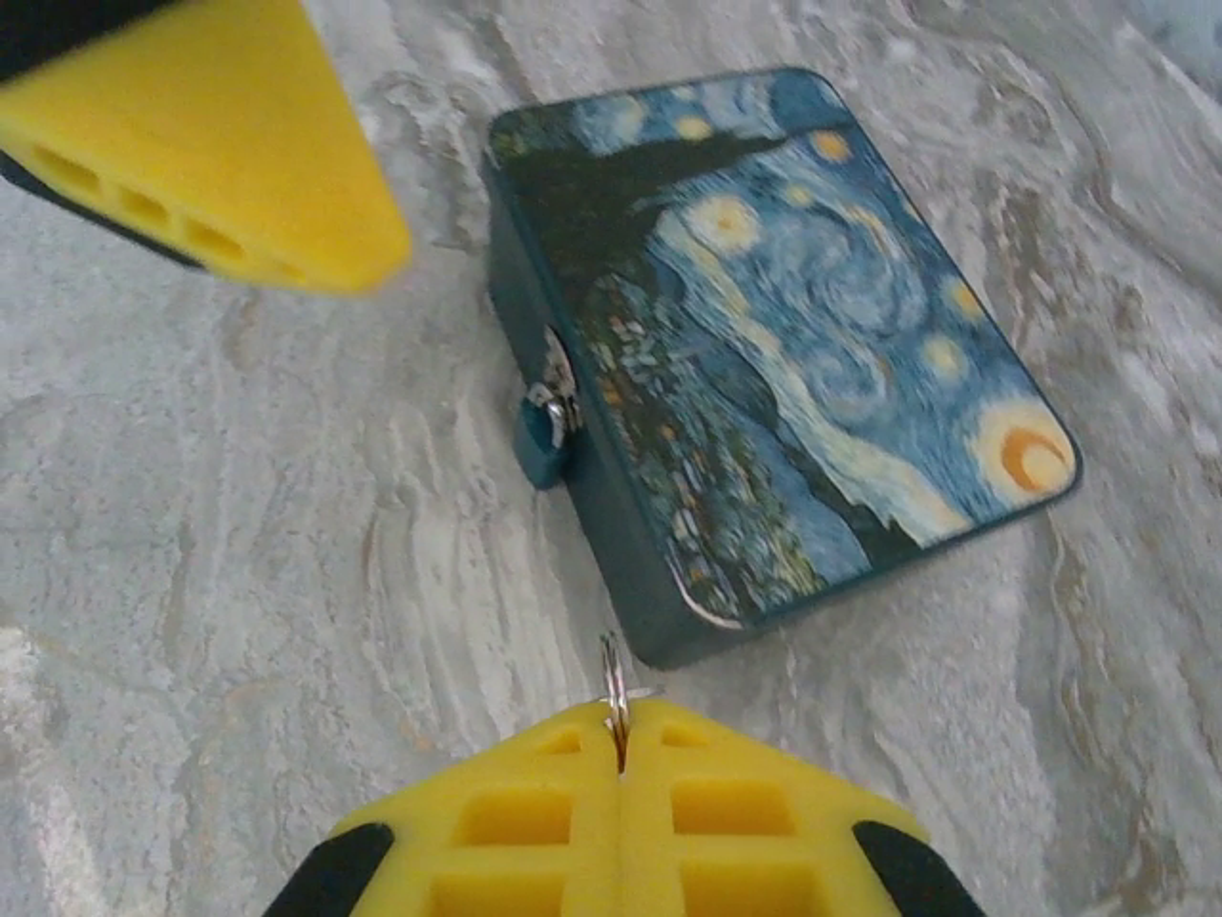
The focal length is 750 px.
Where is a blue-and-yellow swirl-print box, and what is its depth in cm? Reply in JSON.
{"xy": [804, 323], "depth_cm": 21.5}
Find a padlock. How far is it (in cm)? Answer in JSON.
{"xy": [545, 423], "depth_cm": 23.8}
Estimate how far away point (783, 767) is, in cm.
7.3
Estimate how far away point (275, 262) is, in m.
0.13
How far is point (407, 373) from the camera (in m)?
0.27
